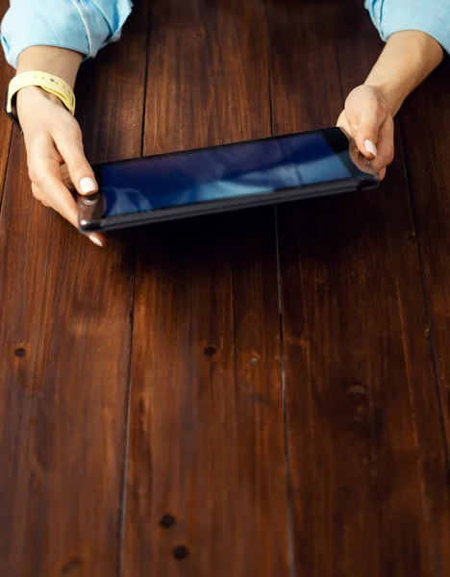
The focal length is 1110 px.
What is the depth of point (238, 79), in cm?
112.8
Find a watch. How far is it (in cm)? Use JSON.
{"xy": [42, 84], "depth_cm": 102.9}
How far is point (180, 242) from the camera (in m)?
1.004
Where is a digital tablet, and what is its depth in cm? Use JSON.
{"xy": [225, 179], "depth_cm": 92.6}
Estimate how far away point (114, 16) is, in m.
1.125
